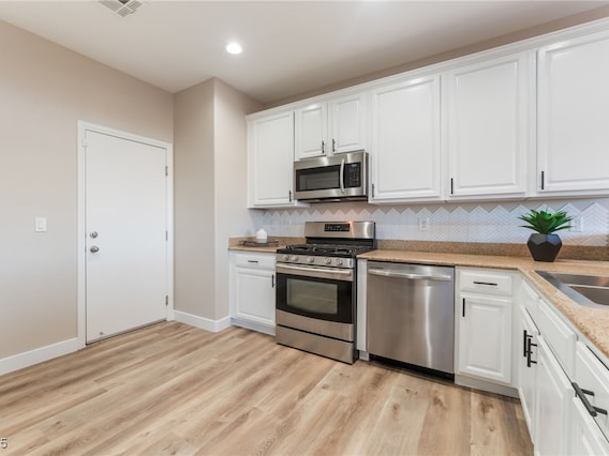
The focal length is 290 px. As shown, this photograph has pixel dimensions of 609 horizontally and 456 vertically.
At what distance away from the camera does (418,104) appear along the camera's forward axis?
2.55 metres

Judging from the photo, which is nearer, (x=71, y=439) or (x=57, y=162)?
(x=71, y=439)

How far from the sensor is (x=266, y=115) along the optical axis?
338 centimetres

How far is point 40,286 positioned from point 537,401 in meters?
3.48

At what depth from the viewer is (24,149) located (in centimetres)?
225

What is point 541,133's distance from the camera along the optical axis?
2146mm

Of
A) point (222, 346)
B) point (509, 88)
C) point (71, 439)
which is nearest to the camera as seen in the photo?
point (71, 439)

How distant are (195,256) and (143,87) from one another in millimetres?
2008

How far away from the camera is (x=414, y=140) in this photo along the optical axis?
258cm

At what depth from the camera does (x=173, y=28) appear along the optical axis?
231cm

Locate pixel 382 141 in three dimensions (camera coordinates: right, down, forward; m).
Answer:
(0.71, -0.80, 2.72)

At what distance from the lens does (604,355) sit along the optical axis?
0.74 meters

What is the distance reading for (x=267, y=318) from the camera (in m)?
3.04

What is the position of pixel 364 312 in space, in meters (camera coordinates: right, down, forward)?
(0.50, 0.72, 2.48)

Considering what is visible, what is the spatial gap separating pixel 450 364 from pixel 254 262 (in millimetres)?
1989

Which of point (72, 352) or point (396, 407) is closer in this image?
point (396, 407)

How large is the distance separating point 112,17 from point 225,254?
7.57ft

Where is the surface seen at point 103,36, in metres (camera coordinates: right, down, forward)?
(-1.74, -1.65, 2.39)

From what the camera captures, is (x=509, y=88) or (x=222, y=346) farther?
(x=222, y=346)

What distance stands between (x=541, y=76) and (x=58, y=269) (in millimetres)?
4162

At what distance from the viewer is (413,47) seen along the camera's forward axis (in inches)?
106

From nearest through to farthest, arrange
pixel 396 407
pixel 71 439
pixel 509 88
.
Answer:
pixel 71 439
pixel 396 407
pixel 509 88

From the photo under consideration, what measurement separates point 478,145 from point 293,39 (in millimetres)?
1780
